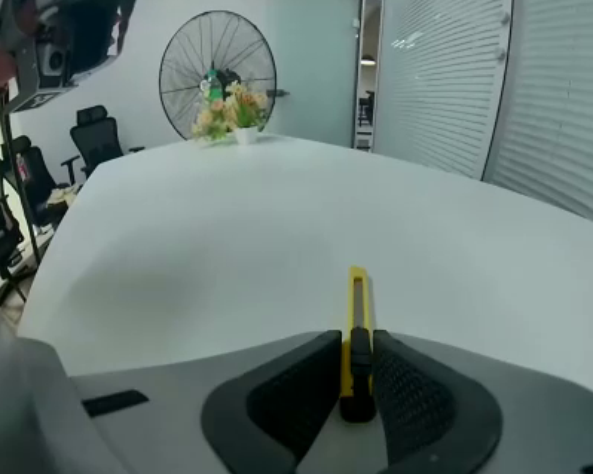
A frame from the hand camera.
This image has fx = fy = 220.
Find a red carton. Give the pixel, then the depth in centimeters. Not found.
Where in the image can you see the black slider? (360, 343)
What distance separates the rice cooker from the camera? No rice cooker in this image.
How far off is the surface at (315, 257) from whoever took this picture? Approximately 17.8 cm.
